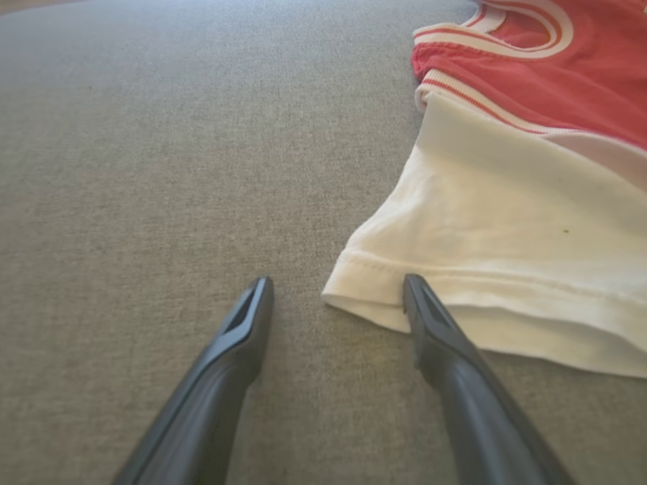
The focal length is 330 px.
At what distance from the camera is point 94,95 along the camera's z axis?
0.559 ft

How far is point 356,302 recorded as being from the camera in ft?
0.345

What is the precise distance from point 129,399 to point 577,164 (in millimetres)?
171

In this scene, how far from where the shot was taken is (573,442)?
8.3 centimetres

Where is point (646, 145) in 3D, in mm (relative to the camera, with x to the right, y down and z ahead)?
(138, -42, 132)

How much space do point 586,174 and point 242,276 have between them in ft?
0.434

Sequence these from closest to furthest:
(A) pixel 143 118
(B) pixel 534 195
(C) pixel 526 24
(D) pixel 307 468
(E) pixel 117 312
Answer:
(D) pixel 307 468 → (E) pixel 117 312 → (B) pixel 534 195 → (A) pixel 143 118 → (C) pixel 526 24

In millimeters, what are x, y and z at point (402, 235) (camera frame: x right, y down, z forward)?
(28, -2, 115)

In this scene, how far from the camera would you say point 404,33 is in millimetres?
217

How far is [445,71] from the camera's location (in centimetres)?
15.8

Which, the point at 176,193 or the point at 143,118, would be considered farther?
the point at 143,118

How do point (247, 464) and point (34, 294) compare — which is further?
point (34, 294)

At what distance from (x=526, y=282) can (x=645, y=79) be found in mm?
154

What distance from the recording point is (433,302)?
9.1 cm

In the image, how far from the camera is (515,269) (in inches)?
4.28

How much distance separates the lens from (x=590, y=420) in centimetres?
8.6

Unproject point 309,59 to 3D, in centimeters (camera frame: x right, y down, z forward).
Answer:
(-0.8, -10.4, 19.2)

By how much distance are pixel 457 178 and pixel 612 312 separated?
6.9 centimetres

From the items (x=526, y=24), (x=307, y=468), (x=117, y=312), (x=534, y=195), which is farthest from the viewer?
(x=526, y=24)

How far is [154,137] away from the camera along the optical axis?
149 millimetres

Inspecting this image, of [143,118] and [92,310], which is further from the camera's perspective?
[143,118]

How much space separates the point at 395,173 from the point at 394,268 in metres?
0.047

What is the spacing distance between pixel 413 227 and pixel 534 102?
96mm
